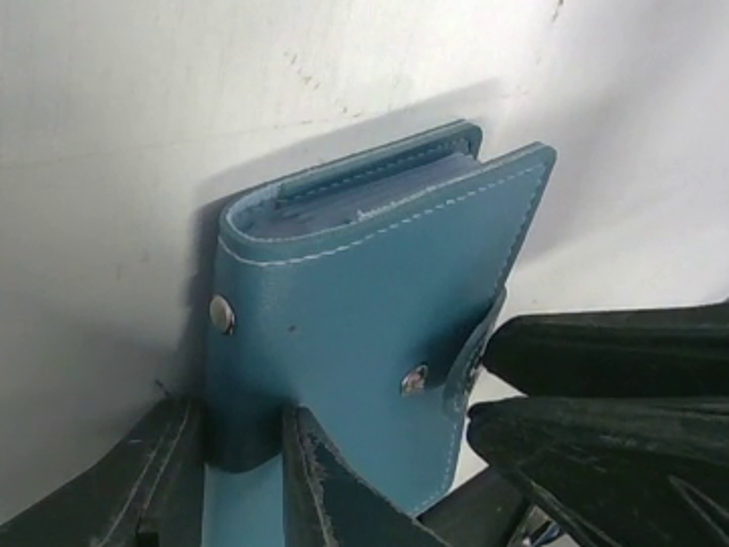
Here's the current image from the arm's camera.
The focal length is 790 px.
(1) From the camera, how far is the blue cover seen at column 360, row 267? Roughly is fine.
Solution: Roughly 14 cm from the viewpoint.
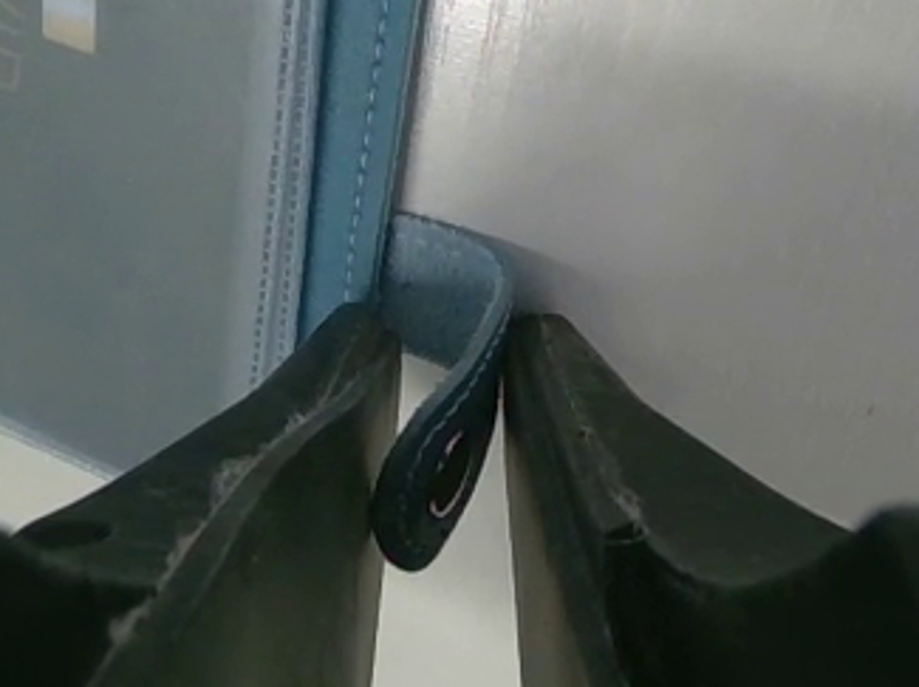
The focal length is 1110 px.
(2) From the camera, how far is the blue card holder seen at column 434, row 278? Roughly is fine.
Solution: Roughly 15 cm from the viewpoint.
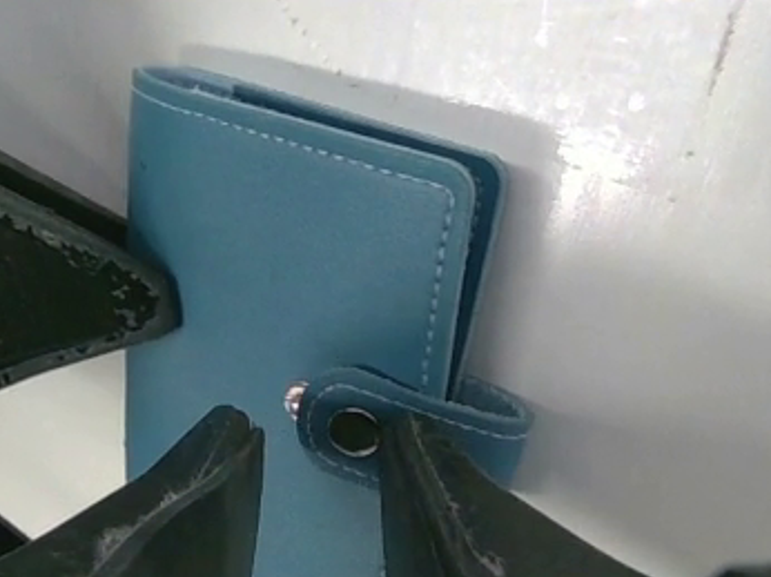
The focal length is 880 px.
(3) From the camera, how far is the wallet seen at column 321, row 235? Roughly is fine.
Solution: Roughly 15 cm from the viewpoint.
